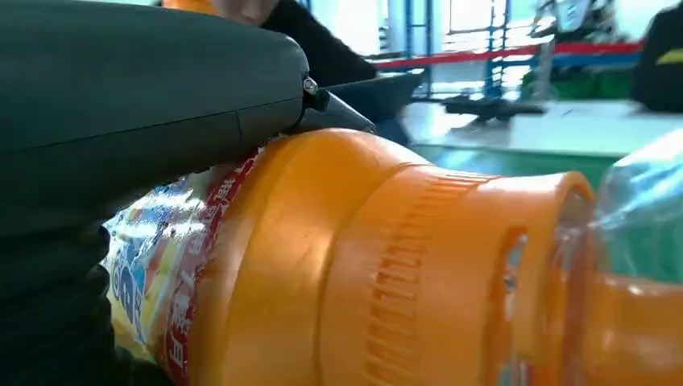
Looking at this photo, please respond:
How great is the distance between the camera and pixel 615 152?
48.3 cm
